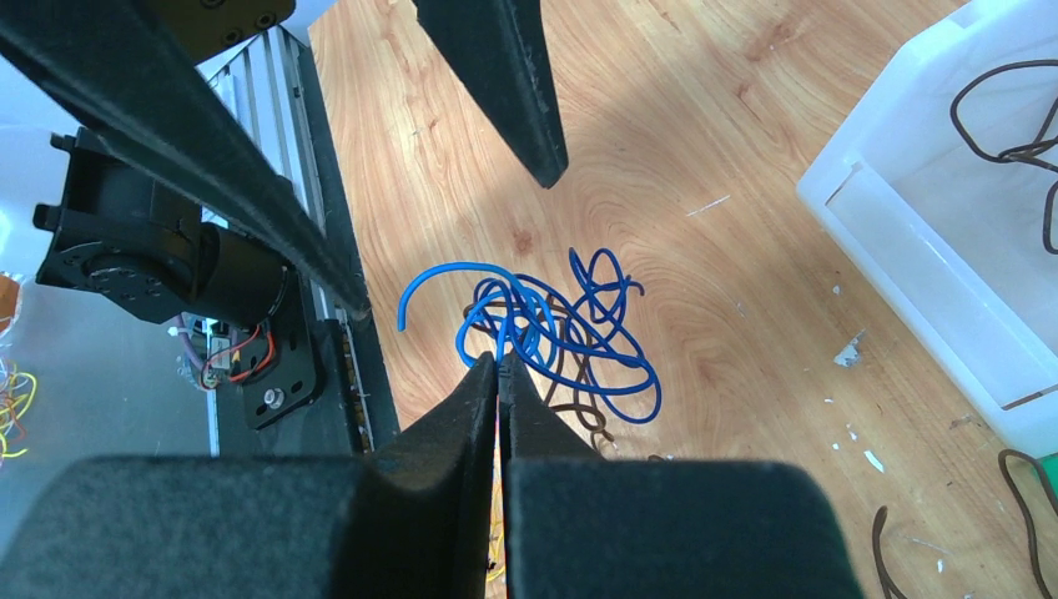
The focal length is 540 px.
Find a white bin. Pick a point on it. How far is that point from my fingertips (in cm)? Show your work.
Where the fingertips would meet: pixel (502, 367), depth ≈ 14.9 cm
White bin: pixel (931, 202), depth ≈ 21.9 cm
Ahead = object depth − fingertip depth = 21.9 − 14.9 = 7.0 cm
Right of the fingertips ≈ 17.4 cm
Down from the fingertips ≈ -5.8 cm
Distance = √(ahead² + right² + down²) = √(7.0² + 17.4² + (-5.8)²) = 19.6 cm
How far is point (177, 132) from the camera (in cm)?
9.2
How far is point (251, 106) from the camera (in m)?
0.515
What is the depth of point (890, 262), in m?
0.190
